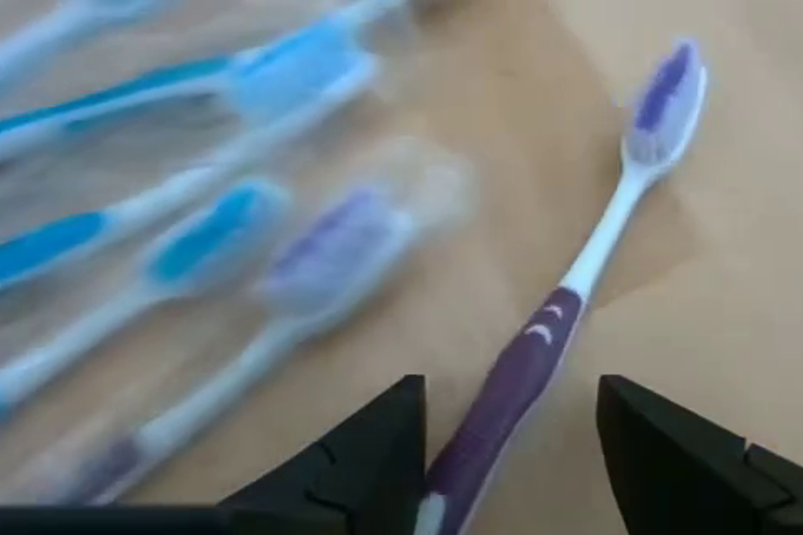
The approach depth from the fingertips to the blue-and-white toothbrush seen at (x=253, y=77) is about 28 millimeters.
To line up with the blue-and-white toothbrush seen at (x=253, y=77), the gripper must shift left.
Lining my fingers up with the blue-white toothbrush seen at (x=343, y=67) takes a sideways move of 37 millimeters to the left.
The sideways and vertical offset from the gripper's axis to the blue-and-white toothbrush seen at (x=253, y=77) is 54 millimeters to the left and 61 millimeters up.
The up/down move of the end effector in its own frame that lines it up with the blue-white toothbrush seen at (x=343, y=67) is 63 millimeters up.
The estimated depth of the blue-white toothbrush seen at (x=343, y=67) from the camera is 120 millimeters.
